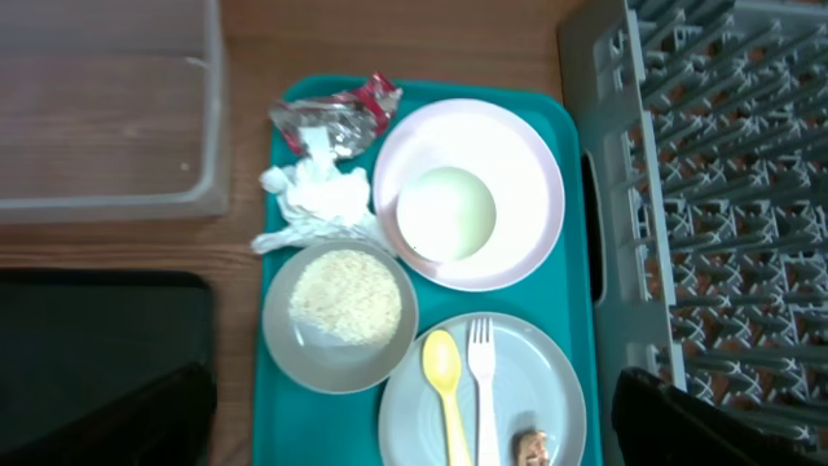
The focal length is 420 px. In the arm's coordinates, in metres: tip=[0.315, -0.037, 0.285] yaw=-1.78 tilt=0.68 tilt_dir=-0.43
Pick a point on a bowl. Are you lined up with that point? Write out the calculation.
Bowl: pixel (338, 368)
Where the gripper would land if lowered straight down: (356, 336)
Offset right in the picture ≈ -0.015 m
Offset up in the picture ≈ -0.026 m
Picture right, in the arm's axes = (cos(yaw), sin(yaw)) = (cos(-1.78), sin(-1.78)) = (-0.208, -0.978)
Picture up, in the arm's axes = (-sin(yaw), cos(yaw)) = (0.978, -0.208)
Move = offset right × picture right + offset up × picture up = -0.015 × (-0.208, -0.978) + (-0.026) × (0.978, -0.208) = (-0.022, 0.020) m
New position = tip + move = (0.315, -0.037) + (-0.022, 0.020) = (0.293, -0.017) m
Distance to move = √((-0.022)² + 0.020²) = 0.030 m
Lined up (within 0.02 m)? 0.030 ≥ 0.02, so no
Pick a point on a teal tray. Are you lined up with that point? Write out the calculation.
Teal tray: pixel (315, 429)
Where the gripper would land if lowered straight down: (356, 336)
Offset right in the picture ≈ -0.033 m
Offset up in the picture ≈ -0.077 m
Picture right, in the arm's axes = (cos(yaw), sin(yaw)) = (cos(-1.78), sin(-1.78)) = (-0.208, -0.978)
Picture up, in the arm's axes = (-sin(yaw), cos(yaw)) = (0.978, -0.208)
Move = offset right × picture right + offset up × picture up = -0.033 × (-0.208, -0.978) + (-0.077) × (0.978, -0.208) = (-0.068, 0.048) m
New position = tip + move = (0.315, -0.037) + (-0.068, 0.048) = (0.247, 0.011) m
Distance to move = √((-0.068)² + 0.048²) = 0.083 m
Lined up (within 0.02 m)? 0.083 ≥ 0.02, so no
